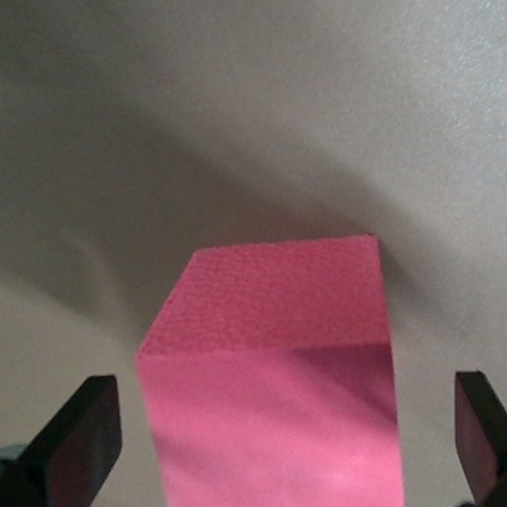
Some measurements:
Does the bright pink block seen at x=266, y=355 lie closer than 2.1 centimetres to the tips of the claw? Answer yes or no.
no
